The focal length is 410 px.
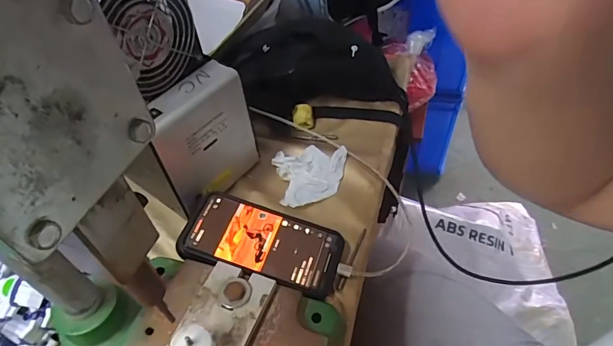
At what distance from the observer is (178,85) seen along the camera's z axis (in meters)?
0.431

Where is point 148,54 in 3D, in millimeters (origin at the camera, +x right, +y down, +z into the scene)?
(-156, -116, 407)

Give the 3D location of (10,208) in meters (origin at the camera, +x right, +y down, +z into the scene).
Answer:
(-0.095, 0.011, 0.134)

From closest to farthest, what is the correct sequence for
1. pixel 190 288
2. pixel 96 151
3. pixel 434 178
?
pixel 96 151 → pixel 190 288 → pixel 434 178

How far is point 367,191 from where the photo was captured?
504 millimetres

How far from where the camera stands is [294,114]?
58.7 cm

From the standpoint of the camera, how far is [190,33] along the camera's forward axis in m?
0.434

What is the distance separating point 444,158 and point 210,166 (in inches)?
44.22

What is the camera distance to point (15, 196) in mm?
134

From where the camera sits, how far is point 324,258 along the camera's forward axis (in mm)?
438

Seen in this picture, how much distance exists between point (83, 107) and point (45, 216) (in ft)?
0.134

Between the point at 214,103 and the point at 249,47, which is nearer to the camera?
the point at 214,103

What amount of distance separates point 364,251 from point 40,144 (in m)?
0.371

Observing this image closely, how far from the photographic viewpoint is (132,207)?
19.4 cm

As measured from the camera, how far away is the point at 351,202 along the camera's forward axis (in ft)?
1.620

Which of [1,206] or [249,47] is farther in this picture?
[249,47]

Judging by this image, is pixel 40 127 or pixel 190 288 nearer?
pixel 40 127

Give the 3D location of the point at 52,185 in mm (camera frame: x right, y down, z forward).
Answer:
(-90, 4, 146)

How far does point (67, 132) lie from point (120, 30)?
26.9cm

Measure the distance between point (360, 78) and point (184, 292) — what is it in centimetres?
37.4

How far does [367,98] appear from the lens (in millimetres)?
615

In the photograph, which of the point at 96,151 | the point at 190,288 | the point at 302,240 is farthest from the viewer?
the point at 302,240

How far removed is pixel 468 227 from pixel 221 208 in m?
0.755
